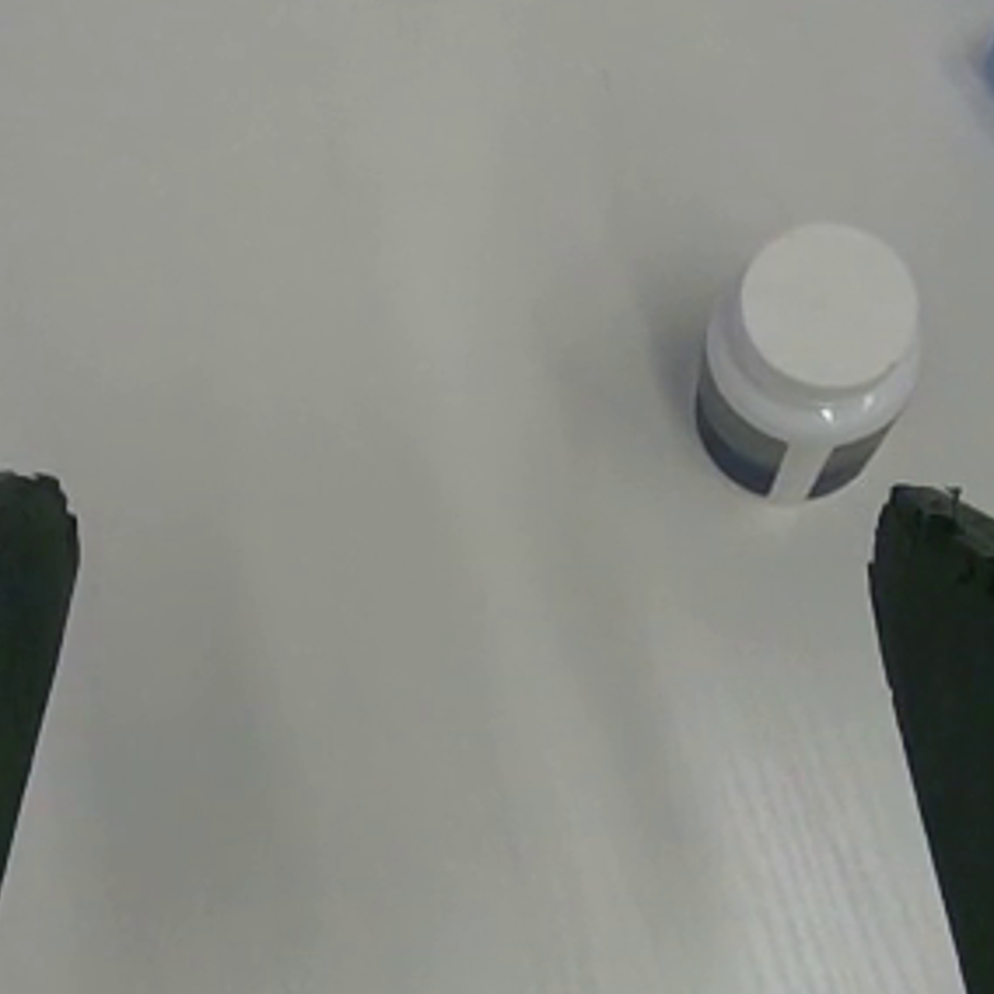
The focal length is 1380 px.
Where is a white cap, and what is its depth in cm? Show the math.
Location: (827, 295)
Edges: (740, 309), (918, 309)
Size in pixels = 918 - 740 = 178 px
Physical size ~ 3.8 cm
Distance from the camera = focal length * physical size / size in pixels = 1380 * 3.8 / 178 = 29.5 cm
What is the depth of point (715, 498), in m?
0.371
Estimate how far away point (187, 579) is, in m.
0.376
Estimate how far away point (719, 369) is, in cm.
31.7
